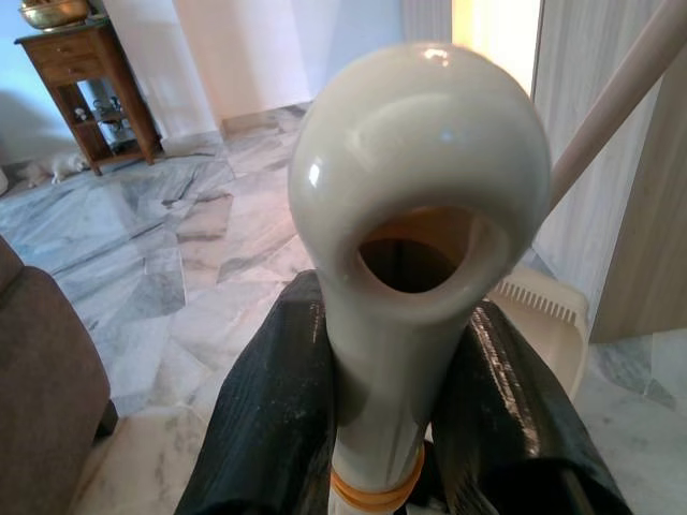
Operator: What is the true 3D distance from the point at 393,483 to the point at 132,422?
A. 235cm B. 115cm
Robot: B.
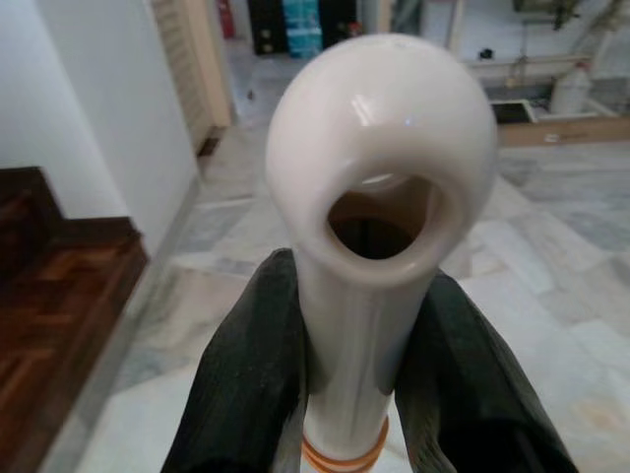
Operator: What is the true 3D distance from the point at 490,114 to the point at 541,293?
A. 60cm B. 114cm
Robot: B.
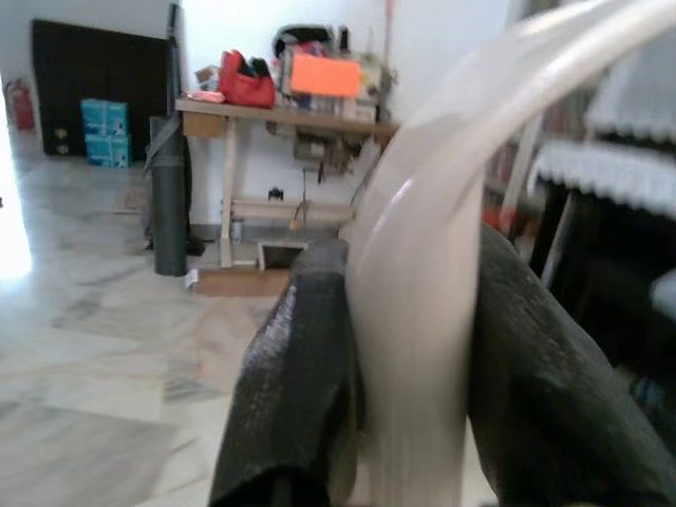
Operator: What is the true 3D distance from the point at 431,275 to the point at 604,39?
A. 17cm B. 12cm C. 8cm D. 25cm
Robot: C.
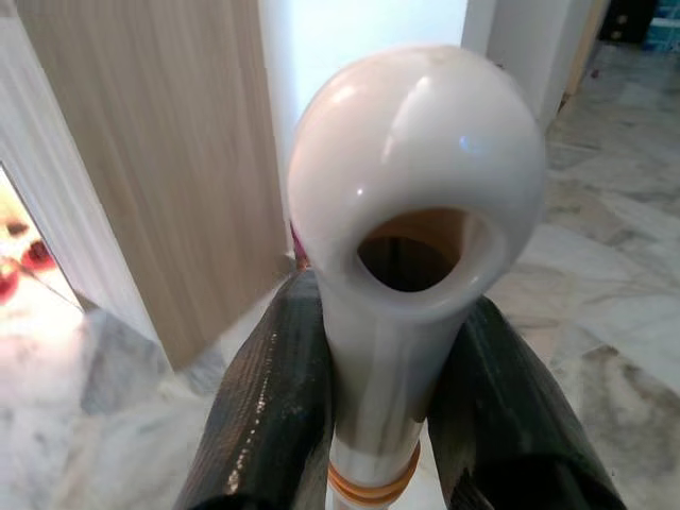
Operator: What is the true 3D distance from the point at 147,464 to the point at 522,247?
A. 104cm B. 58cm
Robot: A.
